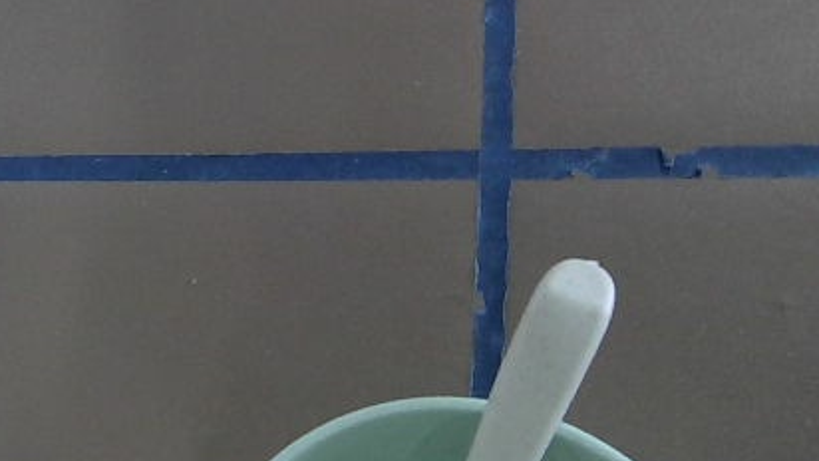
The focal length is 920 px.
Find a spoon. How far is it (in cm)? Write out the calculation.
Position in the image: (565, 318)
Opposite edges: (489, 394), (557, 426)
Apparent size = sqrt((557 - 489)^2 + (426 - 394)^2) = 75 px
Physical size ≈ 1.7 cm
Depth = focal length * physical size / apparent size = 920 * 1.7 / 75 = 20.9 cm
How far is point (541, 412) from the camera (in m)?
0.21
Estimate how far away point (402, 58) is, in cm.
30.7
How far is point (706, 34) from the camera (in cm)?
27.8
